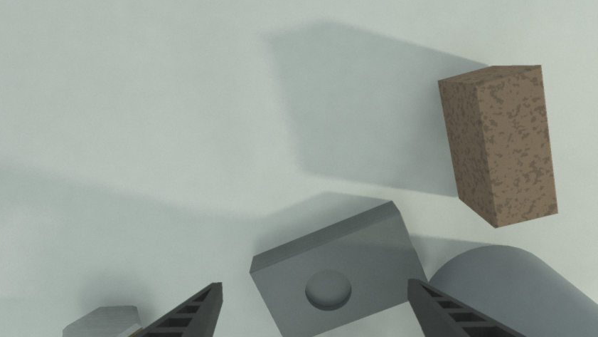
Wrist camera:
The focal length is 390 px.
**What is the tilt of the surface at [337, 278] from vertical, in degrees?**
90 degrees

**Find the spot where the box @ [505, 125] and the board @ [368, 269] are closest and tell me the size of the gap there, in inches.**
1in

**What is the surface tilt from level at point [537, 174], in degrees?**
0 degrees

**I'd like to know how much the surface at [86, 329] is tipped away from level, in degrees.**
90 degrees

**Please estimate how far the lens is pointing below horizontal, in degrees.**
75 degrees

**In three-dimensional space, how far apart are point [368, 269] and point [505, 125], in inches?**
3in

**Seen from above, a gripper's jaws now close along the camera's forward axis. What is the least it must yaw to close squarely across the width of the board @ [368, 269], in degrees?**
24 degrees

